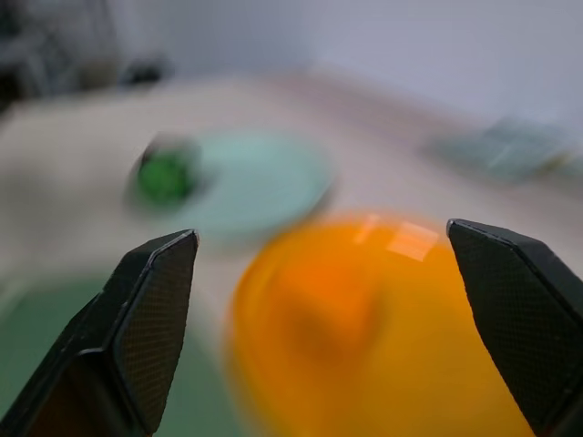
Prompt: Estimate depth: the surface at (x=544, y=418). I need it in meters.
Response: Close to 0.065 m.

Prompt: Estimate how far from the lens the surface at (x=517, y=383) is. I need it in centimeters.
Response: I'd estimate 7.2 cm.

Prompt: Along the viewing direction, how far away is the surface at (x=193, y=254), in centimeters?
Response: The surface at (x=193, y=254) sits about 9.7 cm away.

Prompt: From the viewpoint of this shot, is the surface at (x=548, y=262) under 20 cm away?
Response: yes

